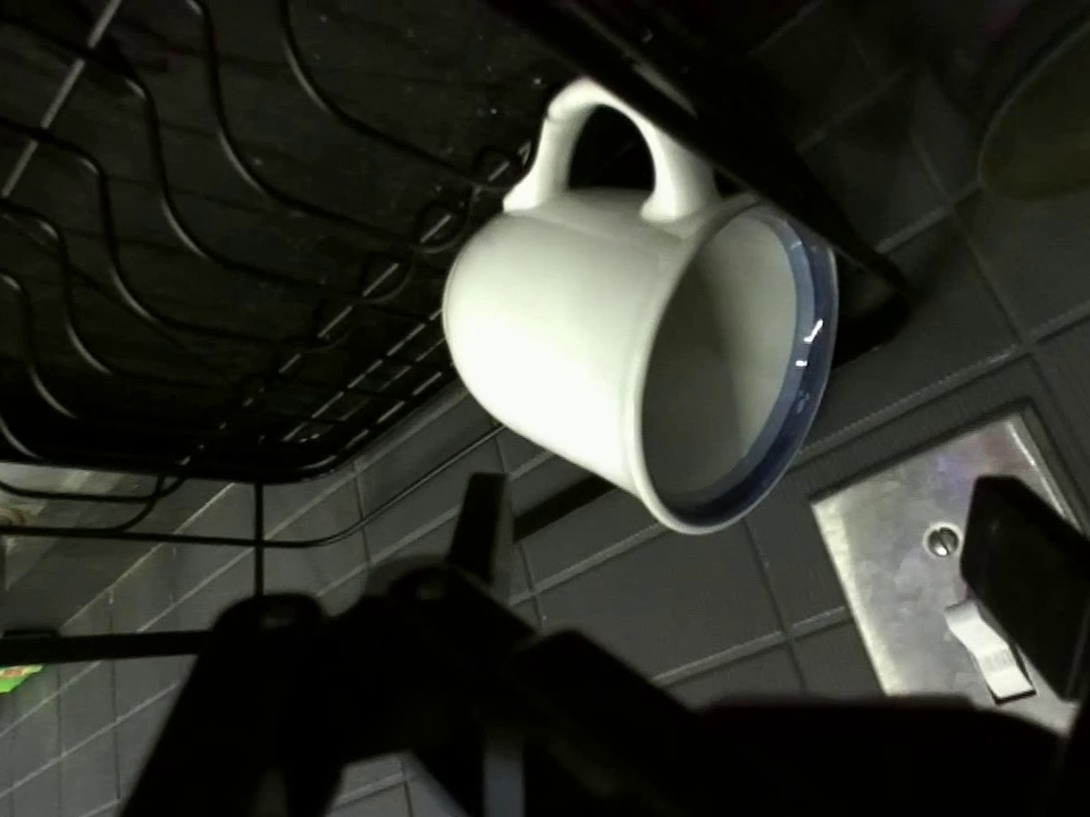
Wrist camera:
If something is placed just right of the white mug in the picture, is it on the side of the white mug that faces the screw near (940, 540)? yes
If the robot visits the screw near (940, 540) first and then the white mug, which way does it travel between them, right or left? left
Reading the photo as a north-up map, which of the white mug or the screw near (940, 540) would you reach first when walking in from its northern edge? the white mug
